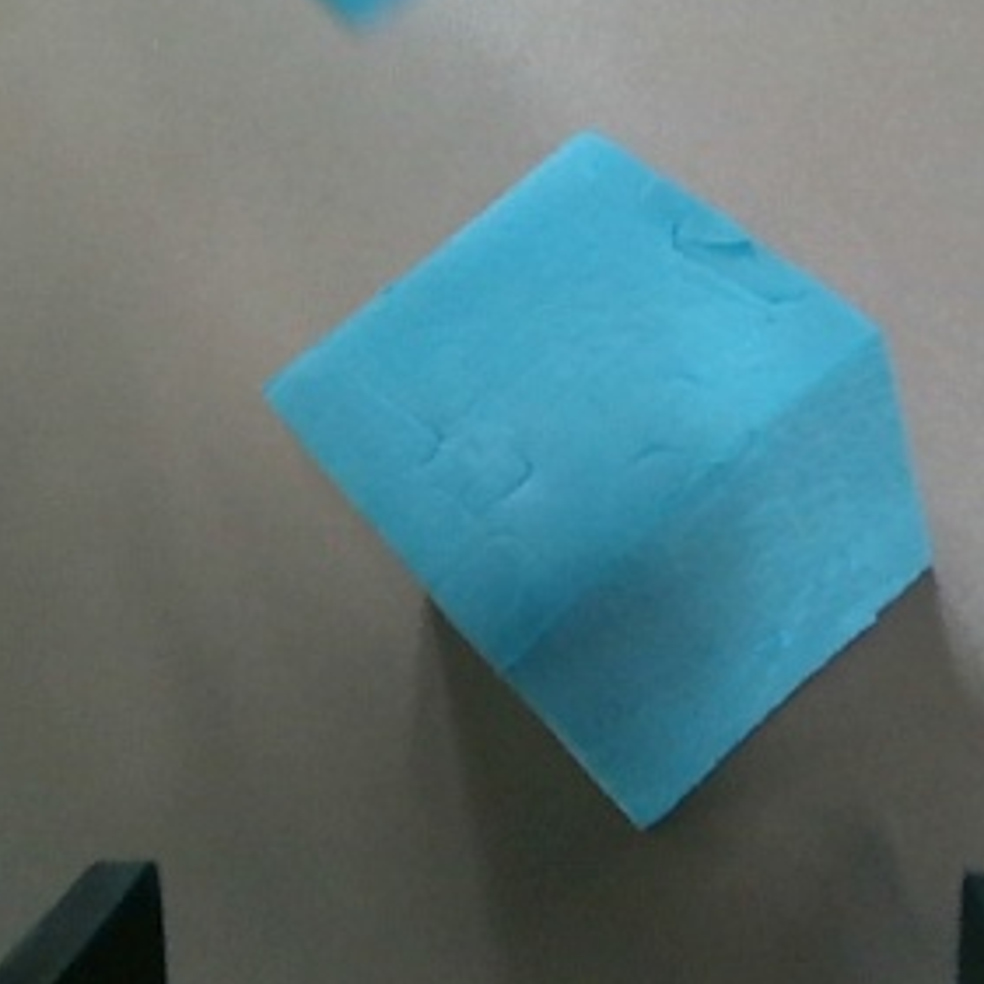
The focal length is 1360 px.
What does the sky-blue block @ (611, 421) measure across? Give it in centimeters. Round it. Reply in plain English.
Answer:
The real-world width of the sky-blue block @ (611, 421) is close to 8 cm.
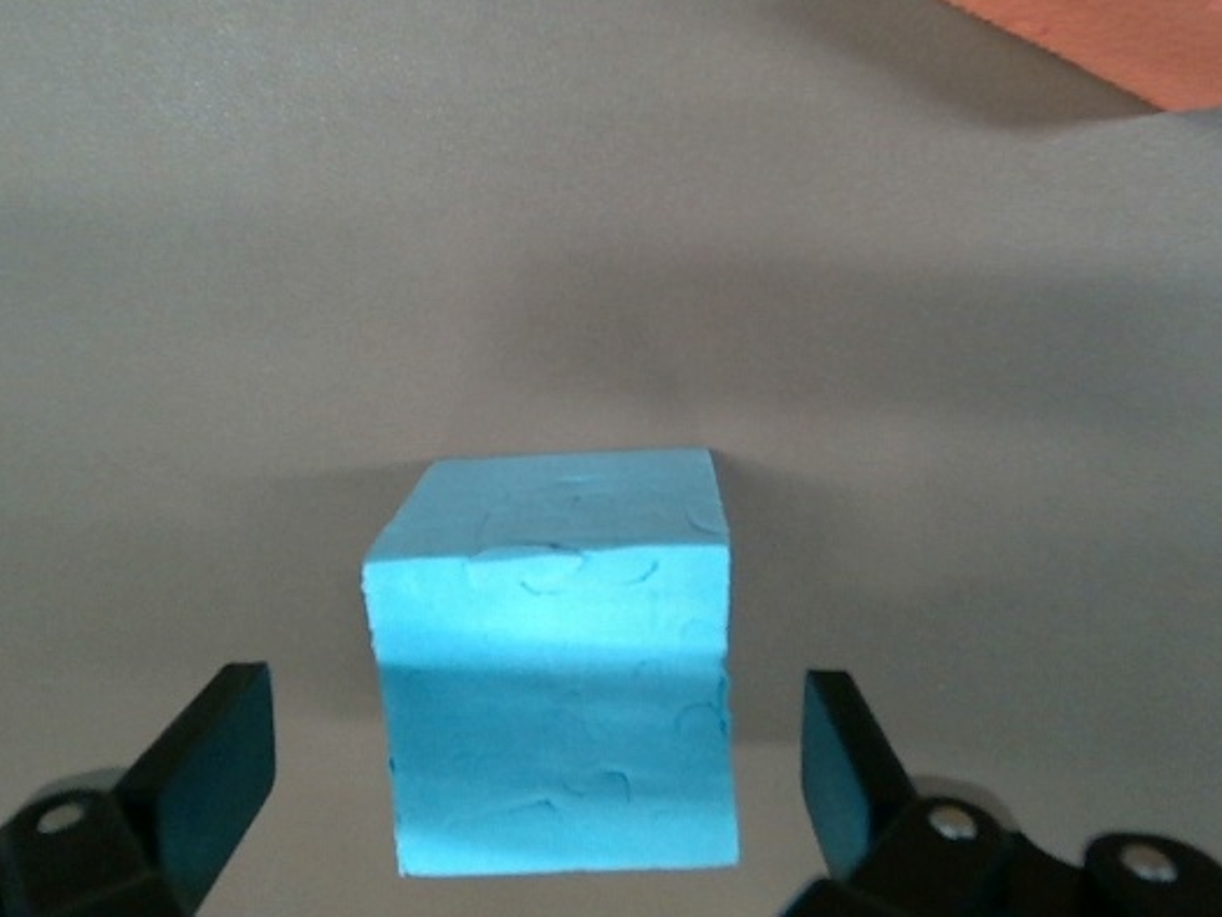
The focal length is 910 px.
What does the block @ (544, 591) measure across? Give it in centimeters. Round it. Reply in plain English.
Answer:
The real-world width of the block @ (544, 591) is close to 6 cm.
